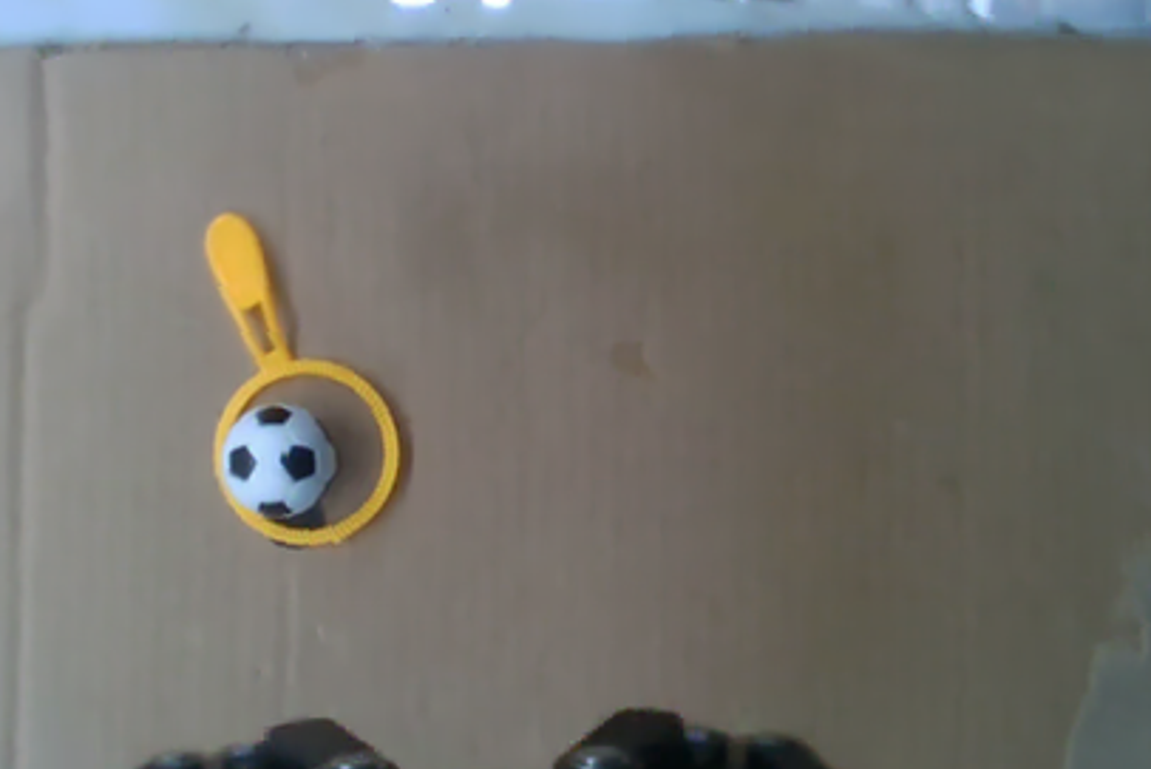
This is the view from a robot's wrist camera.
Set the gripper width for the ball: how wide is it (m)? Roughly is fine.
0.03
